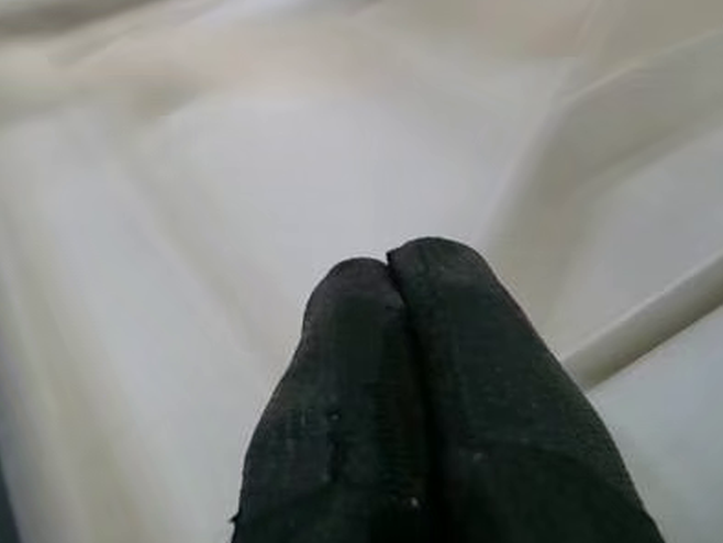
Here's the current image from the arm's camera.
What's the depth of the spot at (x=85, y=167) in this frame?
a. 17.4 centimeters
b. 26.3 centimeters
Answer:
b
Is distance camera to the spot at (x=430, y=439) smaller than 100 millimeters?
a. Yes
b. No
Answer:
a
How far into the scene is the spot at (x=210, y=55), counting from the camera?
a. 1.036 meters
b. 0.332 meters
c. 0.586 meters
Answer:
b
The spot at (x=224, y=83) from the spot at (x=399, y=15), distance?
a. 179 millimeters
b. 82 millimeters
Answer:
b
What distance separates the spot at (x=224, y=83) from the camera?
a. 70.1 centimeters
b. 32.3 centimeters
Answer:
b
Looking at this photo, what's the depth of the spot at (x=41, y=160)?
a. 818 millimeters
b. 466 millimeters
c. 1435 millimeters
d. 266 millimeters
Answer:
d
